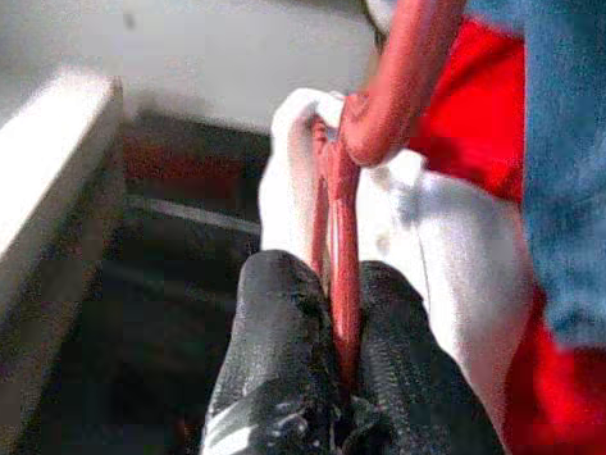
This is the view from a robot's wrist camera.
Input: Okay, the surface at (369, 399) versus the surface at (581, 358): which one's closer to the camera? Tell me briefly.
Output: That would be the surface at (369, 399).
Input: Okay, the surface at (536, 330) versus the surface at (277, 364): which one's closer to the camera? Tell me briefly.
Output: That would be the surface at (277, 364).
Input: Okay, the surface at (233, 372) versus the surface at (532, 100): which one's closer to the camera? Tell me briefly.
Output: That would be the surface at (233, 372).
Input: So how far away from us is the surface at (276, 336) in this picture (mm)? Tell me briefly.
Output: About 66 mm from the camera.
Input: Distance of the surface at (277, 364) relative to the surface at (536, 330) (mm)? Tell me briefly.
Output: Around 135 mm, point to point.
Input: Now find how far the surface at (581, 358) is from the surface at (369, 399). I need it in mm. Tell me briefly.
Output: approx 122 mm
